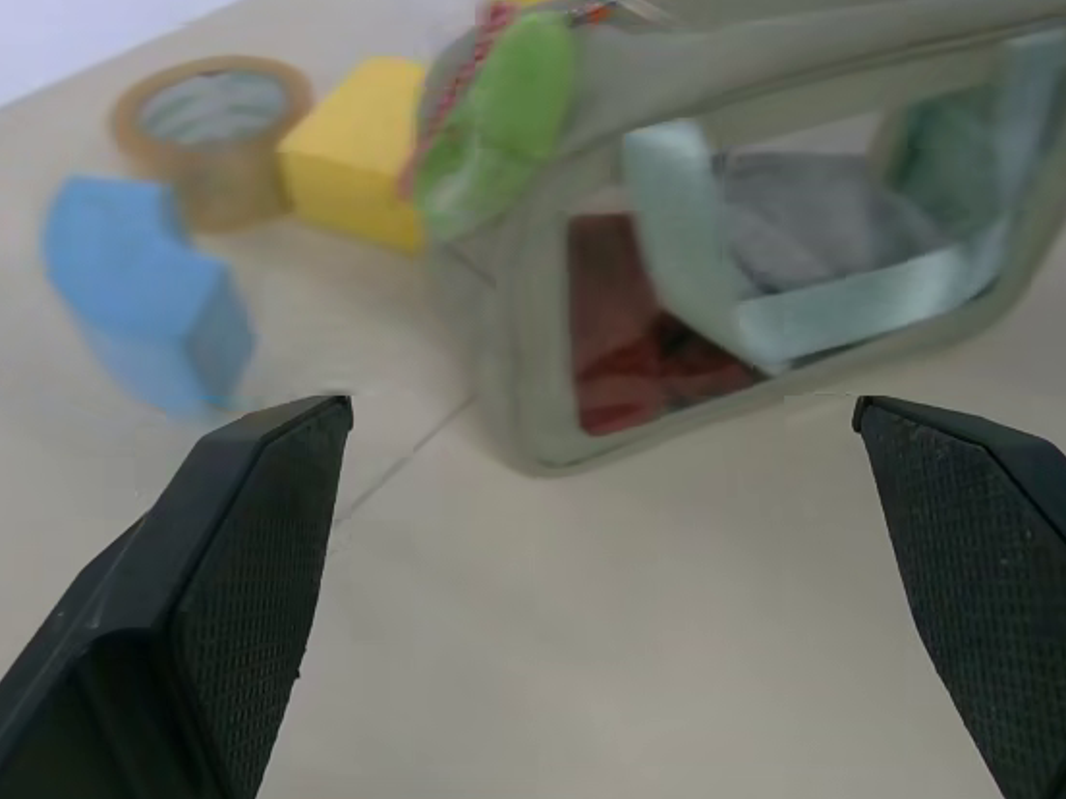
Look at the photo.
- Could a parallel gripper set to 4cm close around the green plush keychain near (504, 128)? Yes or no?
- yes
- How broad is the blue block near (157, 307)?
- roughly 5.7cm
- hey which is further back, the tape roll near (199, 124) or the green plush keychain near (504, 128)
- the tape roll
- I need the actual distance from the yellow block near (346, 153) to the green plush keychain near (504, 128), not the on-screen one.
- roughly 20.1cm
